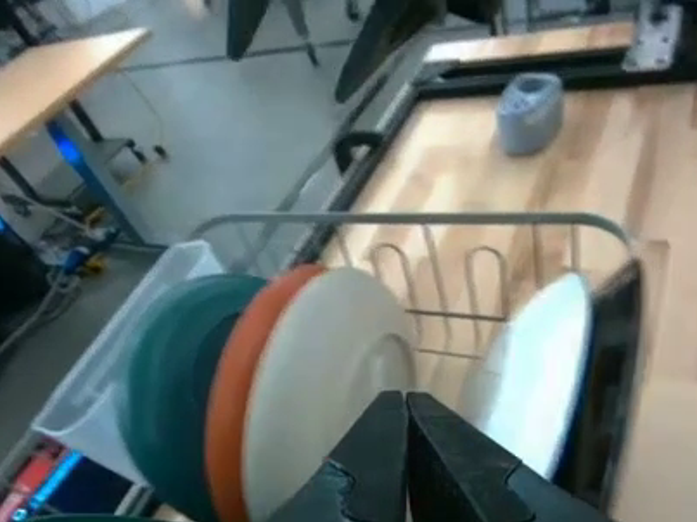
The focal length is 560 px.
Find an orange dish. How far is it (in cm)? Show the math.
Location: (258, 318)
Opposite edges: (214, 509), (283, 275)
Size in the image = √((283 − 214)² + (509 − 275)²) = 244 px
True size ≈ 13.8 cm
Distance from the camera = focal length × true size ÷ size in the image = 560 × 13.8 ÷ 244 = 31.7 cm
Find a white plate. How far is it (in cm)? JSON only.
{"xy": [339, 355], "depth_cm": 31.4}
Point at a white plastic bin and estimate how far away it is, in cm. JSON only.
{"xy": [78, 417], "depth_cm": 40.7}
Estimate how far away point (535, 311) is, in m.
0.294
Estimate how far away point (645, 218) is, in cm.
54.3
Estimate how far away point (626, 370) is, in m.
0.215
